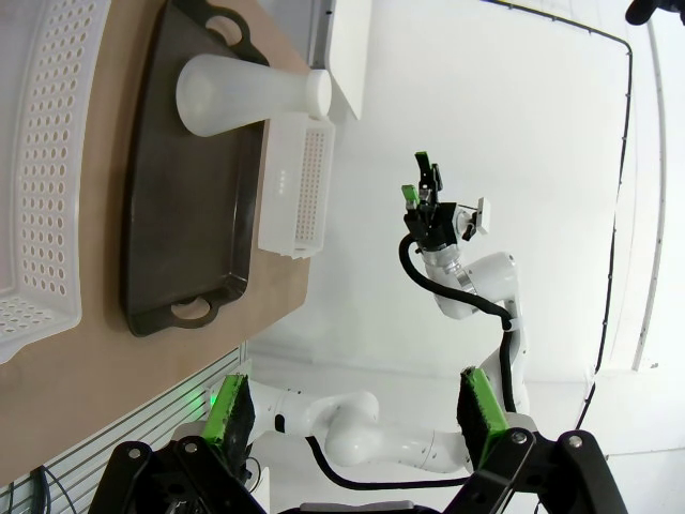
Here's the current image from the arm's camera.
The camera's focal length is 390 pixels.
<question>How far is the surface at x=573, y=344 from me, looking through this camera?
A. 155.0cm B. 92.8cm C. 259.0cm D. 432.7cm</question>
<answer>A</answer>
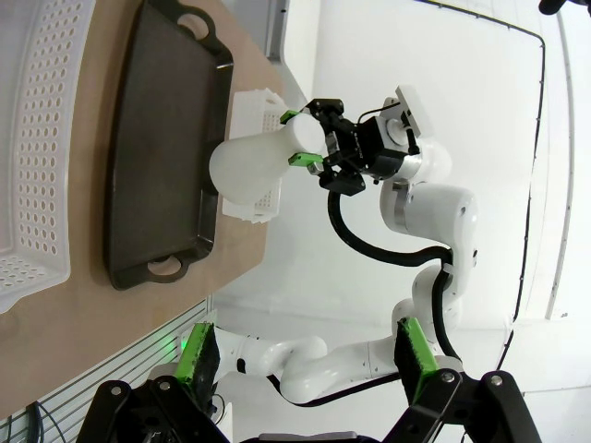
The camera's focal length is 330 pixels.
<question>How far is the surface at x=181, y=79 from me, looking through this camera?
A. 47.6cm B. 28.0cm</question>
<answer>A</answer>
